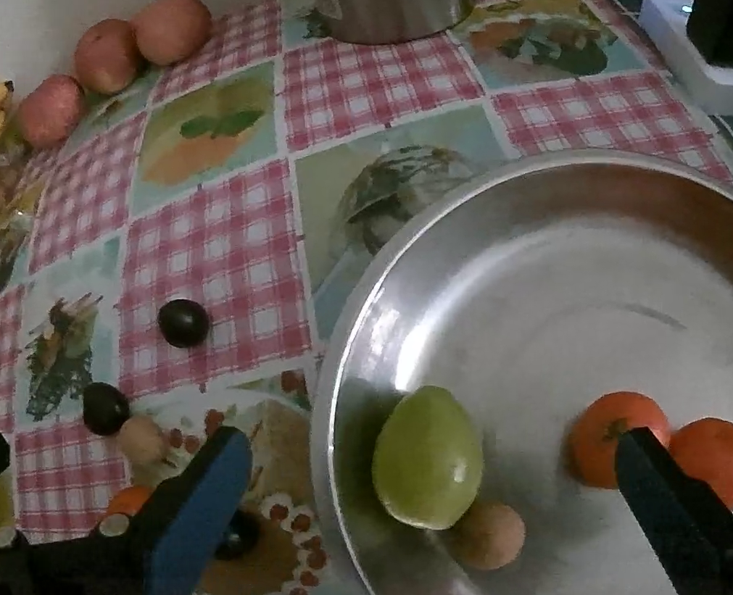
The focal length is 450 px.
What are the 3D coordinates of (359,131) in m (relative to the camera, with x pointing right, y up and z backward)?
(-0.006, 0.097, -0.248)

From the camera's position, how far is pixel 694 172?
6.02 inches

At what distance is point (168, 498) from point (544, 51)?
1.006 feet

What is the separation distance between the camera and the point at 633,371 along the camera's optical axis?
0.161 meters

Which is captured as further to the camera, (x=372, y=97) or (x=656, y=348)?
(x=372, y=97)

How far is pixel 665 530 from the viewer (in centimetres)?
6.9

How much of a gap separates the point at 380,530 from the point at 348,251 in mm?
129

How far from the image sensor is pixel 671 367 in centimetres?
15.6

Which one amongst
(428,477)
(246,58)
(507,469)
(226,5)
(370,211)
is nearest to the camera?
(428,477)

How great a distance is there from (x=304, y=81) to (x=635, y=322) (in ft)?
0.836

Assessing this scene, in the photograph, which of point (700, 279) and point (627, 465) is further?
point (700, 279)

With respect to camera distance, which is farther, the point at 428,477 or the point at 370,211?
the point at 370,211

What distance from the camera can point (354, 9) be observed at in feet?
0.870

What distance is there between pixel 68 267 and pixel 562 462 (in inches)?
13.13

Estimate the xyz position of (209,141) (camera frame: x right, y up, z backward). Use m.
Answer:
(-0.110, 0.105, -0.278)

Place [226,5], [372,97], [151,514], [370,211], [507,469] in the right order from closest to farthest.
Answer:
1. [151,514]
2. [507,469]
3. [370,211]
4. [372,97]
5. [226,5]

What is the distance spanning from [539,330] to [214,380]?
0.154 meters

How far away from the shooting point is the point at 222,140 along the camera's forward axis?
276 mm

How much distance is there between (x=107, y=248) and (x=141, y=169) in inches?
2.49

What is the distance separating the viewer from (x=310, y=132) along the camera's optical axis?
0.844ft

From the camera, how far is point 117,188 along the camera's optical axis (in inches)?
11.36

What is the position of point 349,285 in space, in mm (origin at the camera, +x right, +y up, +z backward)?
(-8, 5, -209)

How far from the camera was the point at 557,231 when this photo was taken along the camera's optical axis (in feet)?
0.608
